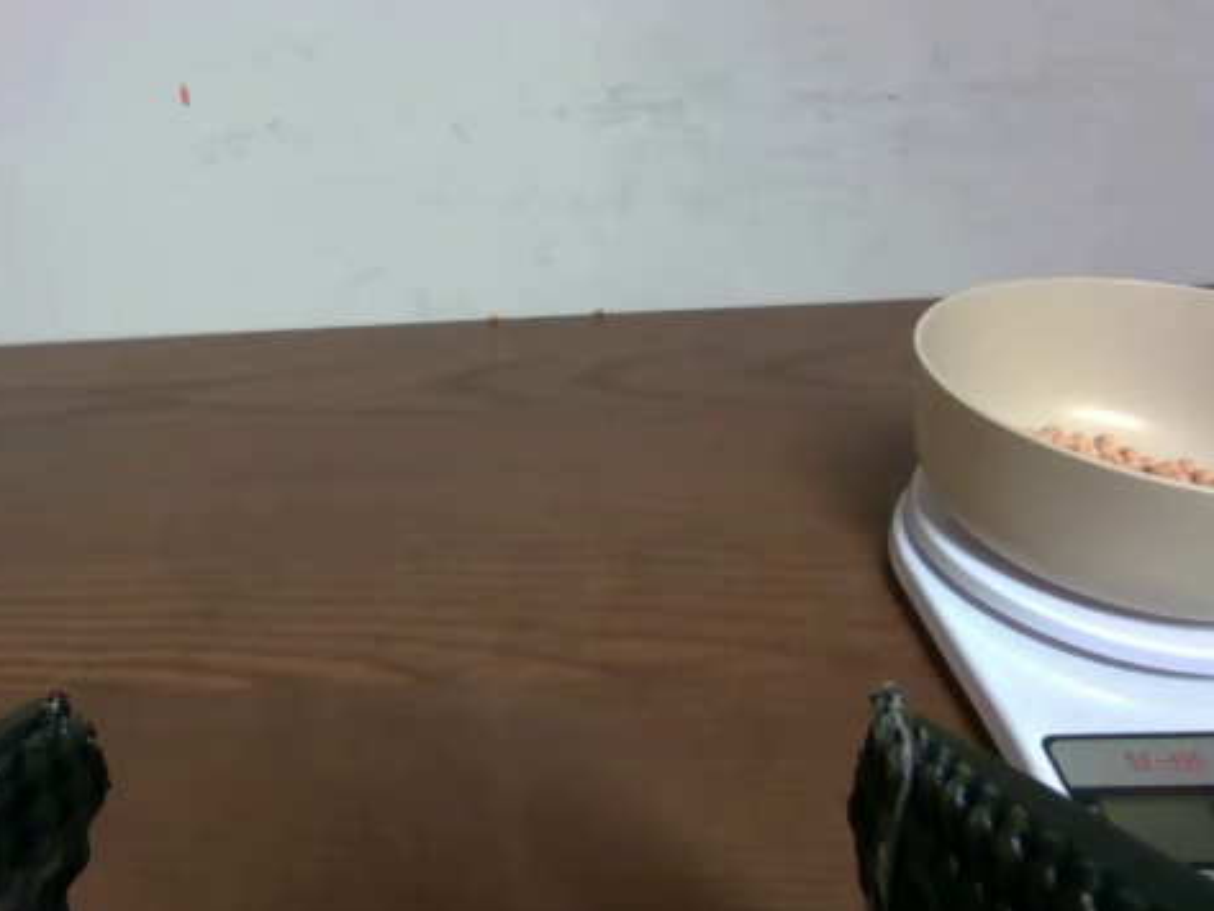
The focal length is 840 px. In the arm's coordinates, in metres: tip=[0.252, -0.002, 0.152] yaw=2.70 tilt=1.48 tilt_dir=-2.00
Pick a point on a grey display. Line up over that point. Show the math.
Grey display: pixel (1199, 825)
Spot straight below the gripper: below the picture
Error right in the picture ≈ 0.193 m
Error up in the picture ≈ 0.083 m
Picture right, in the arm's axes = (cos(yaw), sin(yaw)) = (cos(2.70), sin(2.70)) = (-0.904, 0.427)
Picture up, in the arm's axes = (-sin(yaw), cos(yaw)) = (-0.427, -0.904)
Move = error right × picture right + error up × picture up = 0.193 × (-0.904, 0.427) + 0.083 × (-0.427, -0.904) = (-0.210, 0.007) m
New position = tip + move = (0.252, -0.002) + (-0.210, 0.007) = (0.042, 0.005) m
Distance to move = √((-0.210)² + 0.007²) = 0.210 m
Lined up before the move (within 0.02 m)? 0.210 ≥ 0.02, so no
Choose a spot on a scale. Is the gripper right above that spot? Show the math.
Scale: pixel (1135, 704)
Spot straight below the gripper: below the picture
Error right in the picture ≈ 0.200 m
Error up in the picture ≈ 0.122 m
Picture right, in the arm's axes = (cos(yaw), sin(yaw)) = (cos(2.70), sin(2.70)) = (-0.904, 0.427)
Picture up, in the arm's axes = (-sin(yaw), cos(yaw)) = (-0.427, -0.904)
Move = error right × picture right + error up × picture up = 0.200 × (-0.904, 0.427) + 0.122 × (-0.427, -0.904) = (-0.233, -0.025) m
New position = tip + move = (0.252, -0.002) + (-0.233, -0.025) = (0.019, -0.027) m
Distance to move = √((-0.233)² + (-0.025)²) = 0.234 m
Lined up (within 0.02 m)? 0.234 ≥ 0.02, so no
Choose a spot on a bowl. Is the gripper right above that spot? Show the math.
Bowl: pixel (1153, 363)
Spot straight below the gripper: below the picture
Error right in the picture ≈ 0.274 m
Error up in the picture ≈ 0.253 m
Picture right, in the arm's axes = (cos(yaw), sin(yaw)) = (cos(2.70), sin(2.70)) = (-0.904, 0.427)
Picture up, in the arm's axes = (-sin(yaw), cos(yaw)) = (-0.427, -0.904)
Move = error right × picture right + error up × picture up = 0.274 × (-0.904, 0.427) + 0.253 × (-0.427, -0.904) = (-0.356, -0.112) m
New position = tip + move = (0.252, -0.002) + (-0.356, -0.112) = (-0.104, -0.114) m
Distance to move = √((-0.356)² + (-0.112)²) = 0.373 m
Lined up (within 0.02 m)? 0.373 ≥ 0.02, so no
